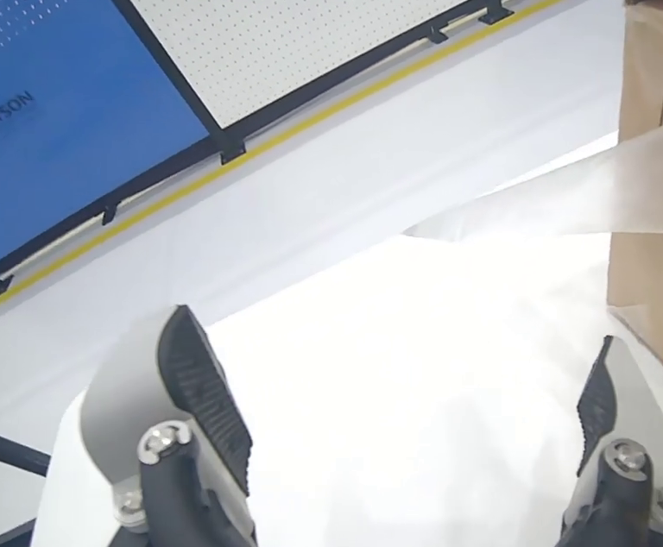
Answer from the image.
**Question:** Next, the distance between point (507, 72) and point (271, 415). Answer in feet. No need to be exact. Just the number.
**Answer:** 6

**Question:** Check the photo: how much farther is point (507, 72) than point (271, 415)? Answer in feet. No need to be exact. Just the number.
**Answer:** 4

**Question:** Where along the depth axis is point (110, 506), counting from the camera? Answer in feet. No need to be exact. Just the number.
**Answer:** 1

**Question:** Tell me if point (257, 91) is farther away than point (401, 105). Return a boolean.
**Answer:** True

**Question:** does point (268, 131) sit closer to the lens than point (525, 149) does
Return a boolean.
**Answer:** False

